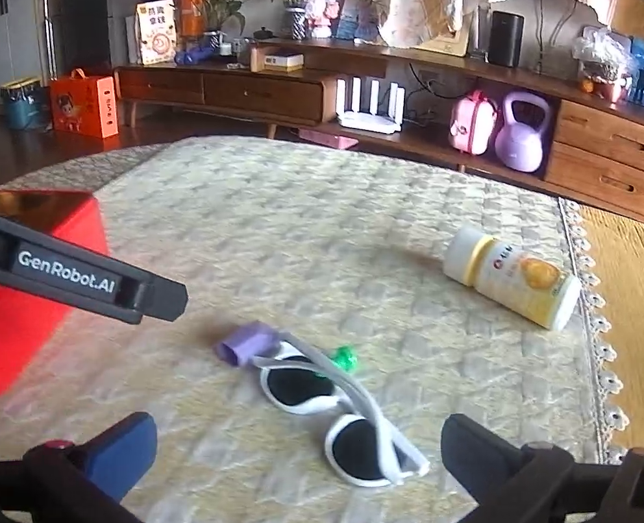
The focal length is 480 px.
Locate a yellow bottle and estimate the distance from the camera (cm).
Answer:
[513,279], 33.4 cm

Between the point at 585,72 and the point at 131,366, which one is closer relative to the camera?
the point at 131,366

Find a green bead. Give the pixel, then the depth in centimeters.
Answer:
[346, 358], 28.8 centimeters

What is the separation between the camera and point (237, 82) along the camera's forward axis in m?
1.870

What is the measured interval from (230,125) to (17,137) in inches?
51.93

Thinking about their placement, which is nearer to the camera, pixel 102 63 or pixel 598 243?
pixel 598 243

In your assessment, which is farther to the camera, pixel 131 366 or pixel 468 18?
pixel 468 18

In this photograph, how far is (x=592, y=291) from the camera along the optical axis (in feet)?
1.272

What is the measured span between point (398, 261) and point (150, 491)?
10.74 inches

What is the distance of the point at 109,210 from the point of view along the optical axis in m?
0.473

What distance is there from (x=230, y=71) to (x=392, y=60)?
0.669 metres

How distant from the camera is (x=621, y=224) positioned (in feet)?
1.672

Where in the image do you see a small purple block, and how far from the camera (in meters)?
[247, 342], 0.292 meters

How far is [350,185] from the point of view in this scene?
0.535 metres

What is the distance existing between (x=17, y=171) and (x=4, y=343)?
6.837 feet

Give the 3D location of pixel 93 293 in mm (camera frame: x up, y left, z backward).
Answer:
(-9, 74, -144)

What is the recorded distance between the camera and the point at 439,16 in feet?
5.221

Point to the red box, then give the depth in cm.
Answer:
(26,331), 28.0 cm

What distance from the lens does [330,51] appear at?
1708 mm

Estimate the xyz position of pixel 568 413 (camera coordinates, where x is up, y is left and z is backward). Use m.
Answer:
(-0.093, -0.158, -0.269)

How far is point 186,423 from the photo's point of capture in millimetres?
253
